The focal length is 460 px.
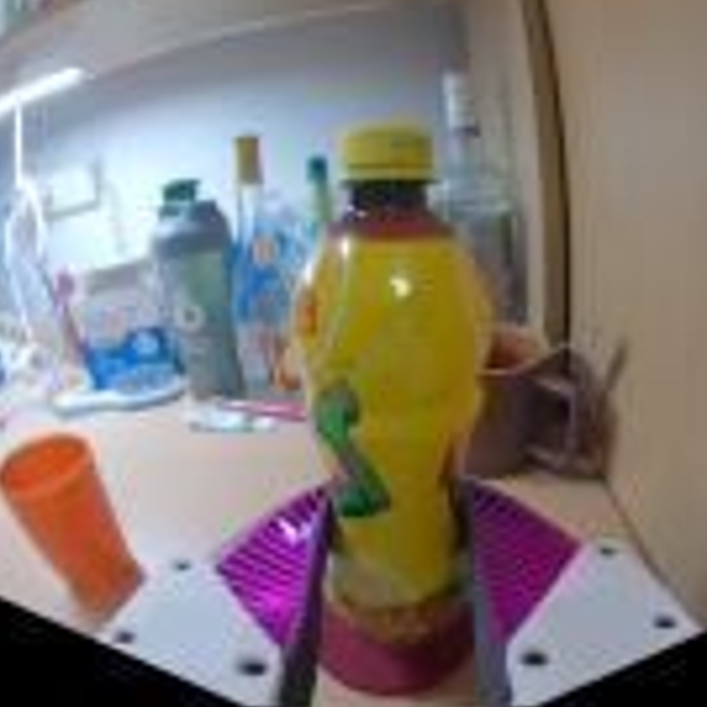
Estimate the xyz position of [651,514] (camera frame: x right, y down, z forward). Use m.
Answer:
(0.174, 0.103, 0.222)

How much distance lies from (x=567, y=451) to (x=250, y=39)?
721 millimetres

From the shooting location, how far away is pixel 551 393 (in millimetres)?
325

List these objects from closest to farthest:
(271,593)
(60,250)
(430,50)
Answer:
(271,593)
(430,50)
(60,250)

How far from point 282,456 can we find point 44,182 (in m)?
0.77

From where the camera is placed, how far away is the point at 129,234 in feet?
2.49

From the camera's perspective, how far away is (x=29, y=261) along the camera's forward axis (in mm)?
786

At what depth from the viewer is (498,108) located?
15.76 inches

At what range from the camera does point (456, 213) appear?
1.288 feet

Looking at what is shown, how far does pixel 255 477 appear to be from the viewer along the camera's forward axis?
0.37m

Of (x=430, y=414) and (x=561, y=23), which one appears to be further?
(x=561, y=23)

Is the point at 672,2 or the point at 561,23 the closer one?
the point at 672,2

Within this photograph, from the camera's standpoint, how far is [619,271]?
0.25 m

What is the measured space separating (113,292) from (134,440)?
0.670ft

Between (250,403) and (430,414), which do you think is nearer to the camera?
(430,414)

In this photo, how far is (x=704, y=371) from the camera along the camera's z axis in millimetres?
168

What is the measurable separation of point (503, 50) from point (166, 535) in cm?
49.9

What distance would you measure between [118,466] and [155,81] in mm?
631

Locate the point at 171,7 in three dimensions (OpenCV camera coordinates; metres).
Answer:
(-0.219, -0.377, 0.378)

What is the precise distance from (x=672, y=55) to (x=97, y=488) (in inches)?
15.28

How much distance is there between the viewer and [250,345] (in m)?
0.47

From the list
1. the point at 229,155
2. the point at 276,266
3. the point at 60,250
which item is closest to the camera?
the point at 276,266

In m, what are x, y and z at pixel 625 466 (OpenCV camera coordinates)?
(0.177, 0.081, 0.262)
